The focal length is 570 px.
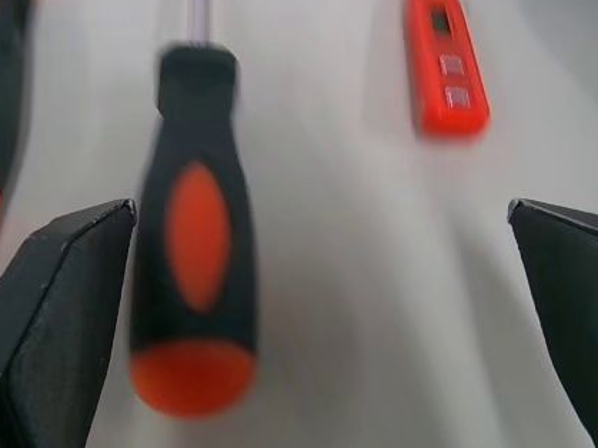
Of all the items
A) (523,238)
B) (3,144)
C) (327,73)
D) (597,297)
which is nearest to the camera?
(597,297)

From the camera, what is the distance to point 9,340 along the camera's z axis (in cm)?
6.0

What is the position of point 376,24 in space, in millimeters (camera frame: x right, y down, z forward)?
(24, -62, 172)

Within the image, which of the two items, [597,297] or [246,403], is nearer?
[597,297]

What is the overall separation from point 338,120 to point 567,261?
0.252 ft

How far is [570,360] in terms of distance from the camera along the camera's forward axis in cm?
8.6

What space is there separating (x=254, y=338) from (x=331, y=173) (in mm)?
52

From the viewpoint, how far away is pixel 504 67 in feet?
0.539

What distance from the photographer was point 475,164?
0.475 feet

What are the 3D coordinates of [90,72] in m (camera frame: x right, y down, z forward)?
(-0.058, -0.042, 0.153)

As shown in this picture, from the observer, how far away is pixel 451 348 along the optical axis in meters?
0.117

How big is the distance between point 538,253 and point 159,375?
0.222 feet

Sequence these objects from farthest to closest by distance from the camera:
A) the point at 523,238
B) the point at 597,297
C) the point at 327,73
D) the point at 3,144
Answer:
the point at 327,73
the point at 3,144
the point at 523,238
the point at 597,297

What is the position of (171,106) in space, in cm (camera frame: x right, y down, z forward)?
(-3.1, -2.8, 13.3)

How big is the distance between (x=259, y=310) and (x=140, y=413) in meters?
0.028

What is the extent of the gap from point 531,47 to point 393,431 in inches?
4.88

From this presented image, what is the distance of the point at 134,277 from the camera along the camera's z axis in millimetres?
106

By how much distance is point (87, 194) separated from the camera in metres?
0.128

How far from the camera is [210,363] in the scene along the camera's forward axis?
0.097m

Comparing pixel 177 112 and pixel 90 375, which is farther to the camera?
pixel 177 112

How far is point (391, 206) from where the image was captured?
136mm

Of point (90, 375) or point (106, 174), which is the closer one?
point (90, 375)

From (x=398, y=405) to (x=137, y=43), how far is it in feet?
0.399
